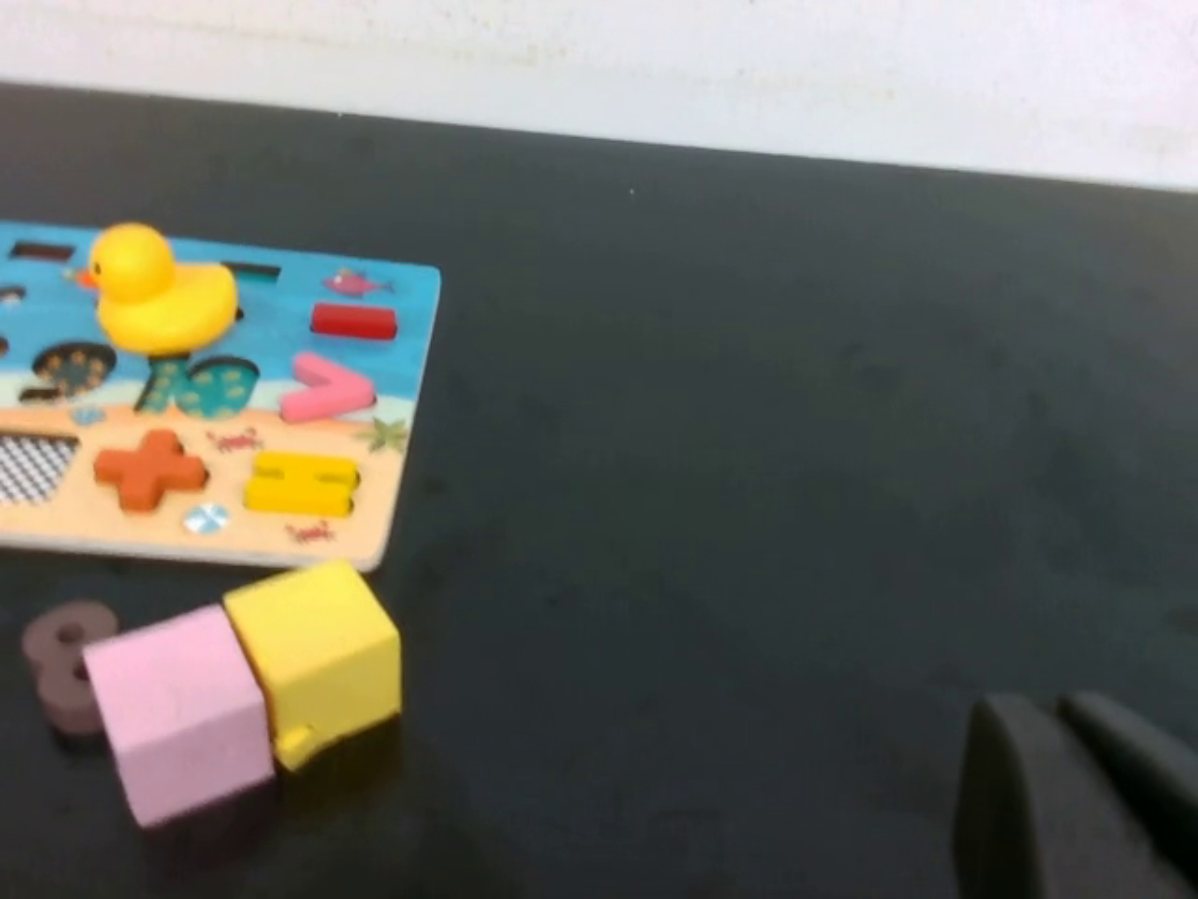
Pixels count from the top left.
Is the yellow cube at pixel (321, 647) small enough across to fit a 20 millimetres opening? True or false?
false

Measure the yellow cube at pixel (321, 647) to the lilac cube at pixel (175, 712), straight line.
~36 millimetres

